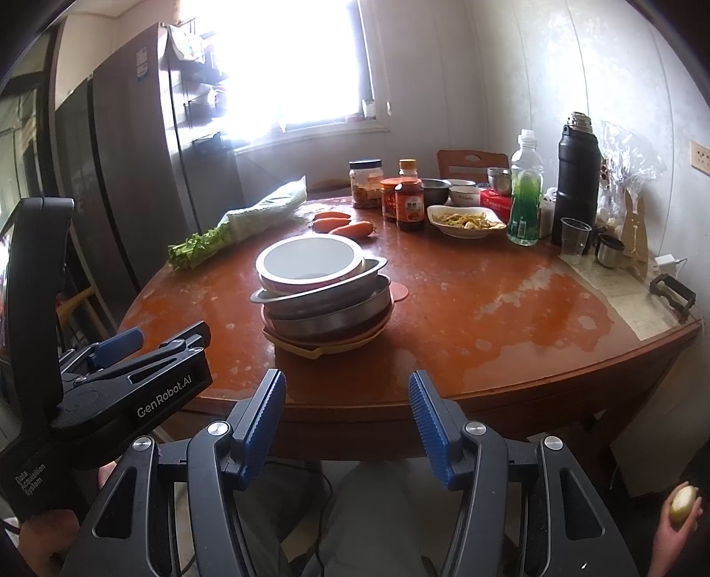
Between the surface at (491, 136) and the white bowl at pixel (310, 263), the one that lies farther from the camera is the surface at (491, 136).
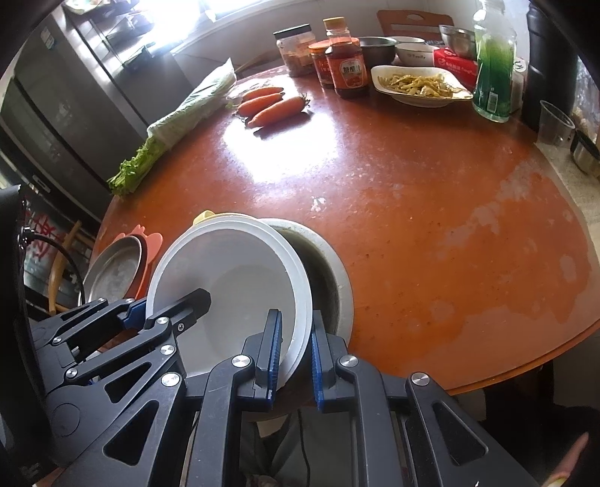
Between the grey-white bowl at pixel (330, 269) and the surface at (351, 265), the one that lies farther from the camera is the surface at (351, 265).
